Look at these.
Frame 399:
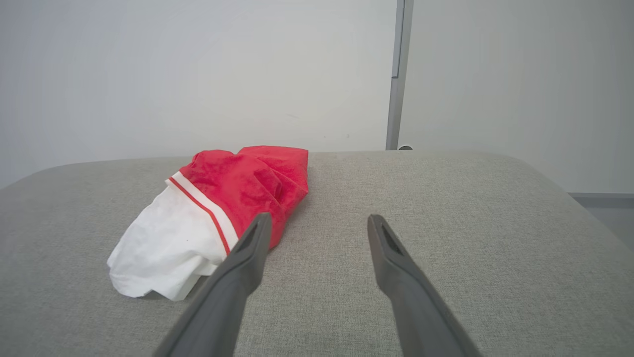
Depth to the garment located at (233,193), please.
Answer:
The garment located at (233,193) sits about 9.9 inches away.
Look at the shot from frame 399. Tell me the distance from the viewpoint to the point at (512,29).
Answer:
21.8 inches.
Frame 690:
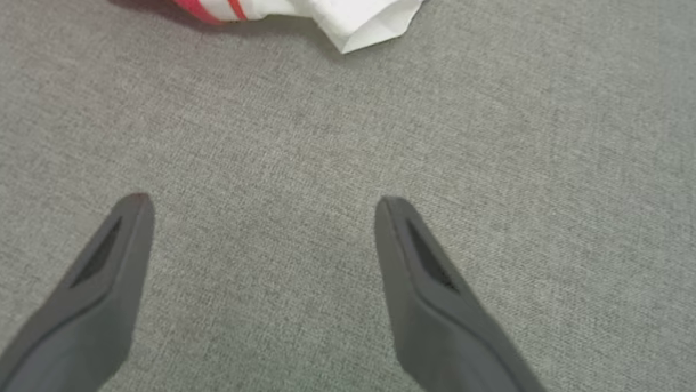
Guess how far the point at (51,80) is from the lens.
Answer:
It's 7.8 inches away.
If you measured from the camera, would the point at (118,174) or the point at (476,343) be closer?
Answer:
It's the point at (476,343).
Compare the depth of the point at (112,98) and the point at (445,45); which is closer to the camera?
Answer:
The point at (112,98) is the nearer one.
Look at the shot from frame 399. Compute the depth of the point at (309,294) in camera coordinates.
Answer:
It's 8.7 inches away.
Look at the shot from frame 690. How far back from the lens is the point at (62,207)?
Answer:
Around 7.2 inches.
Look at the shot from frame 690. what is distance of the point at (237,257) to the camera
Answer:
That's 7.6 inches.
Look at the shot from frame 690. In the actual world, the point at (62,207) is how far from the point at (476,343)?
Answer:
About 6.0 inches, straight-line.
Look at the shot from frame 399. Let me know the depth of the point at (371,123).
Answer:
That's 25.6 inches.
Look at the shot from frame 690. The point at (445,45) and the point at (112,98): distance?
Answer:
About 5.7 inches.
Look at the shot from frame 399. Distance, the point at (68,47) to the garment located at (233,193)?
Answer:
About 29.0 inches.
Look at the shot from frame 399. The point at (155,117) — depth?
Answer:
26.9 inches or so.
